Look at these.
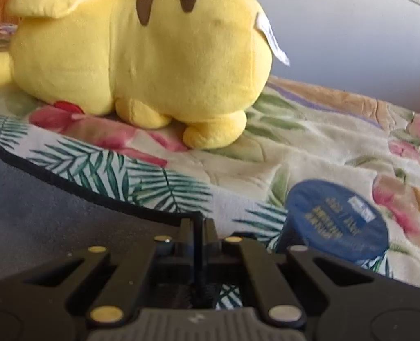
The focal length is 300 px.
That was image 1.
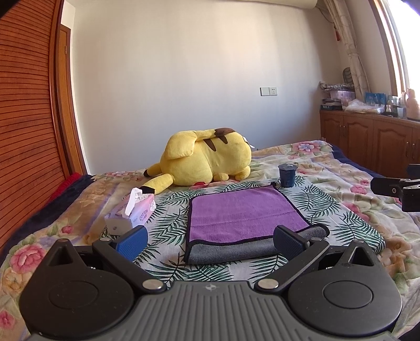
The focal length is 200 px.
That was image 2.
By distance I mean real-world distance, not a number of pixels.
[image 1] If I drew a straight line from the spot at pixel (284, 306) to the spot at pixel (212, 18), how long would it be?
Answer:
Roughly 32.3 centimetres.
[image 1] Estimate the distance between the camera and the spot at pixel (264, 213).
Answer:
Roughly 25.6 centimetres.
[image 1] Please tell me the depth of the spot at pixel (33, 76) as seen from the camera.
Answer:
Roughly 34.4 centimetres.
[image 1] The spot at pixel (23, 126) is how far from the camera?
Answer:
Roughly 29.0 centimetres.
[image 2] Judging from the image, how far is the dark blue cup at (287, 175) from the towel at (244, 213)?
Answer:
Roughly 23.0 centimetres.
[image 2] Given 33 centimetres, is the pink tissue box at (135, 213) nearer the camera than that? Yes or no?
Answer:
No.
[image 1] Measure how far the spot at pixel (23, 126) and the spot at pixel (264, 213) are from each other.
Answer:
Roughly 27.0 centimetres.
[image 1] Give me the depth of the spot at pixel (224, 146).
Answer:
Roughly 38.1 centimetres.
